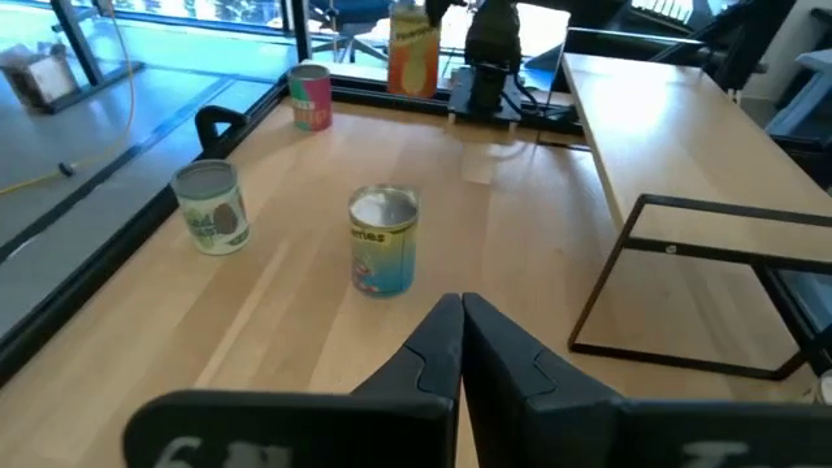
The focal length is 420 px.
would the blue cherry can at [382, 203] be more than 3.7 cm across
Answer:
Yes
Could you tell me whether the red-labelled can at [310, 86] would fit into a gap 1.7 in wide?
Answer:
No
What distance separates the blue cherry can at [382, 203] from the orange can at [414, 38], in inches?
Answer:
roughly 14 in
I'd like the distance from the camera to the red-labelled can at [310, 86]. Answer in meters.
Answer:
0.64 m from the camera.
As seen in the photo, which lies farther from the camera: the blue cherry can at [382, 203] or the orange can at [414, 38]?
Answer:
That's the orange can.
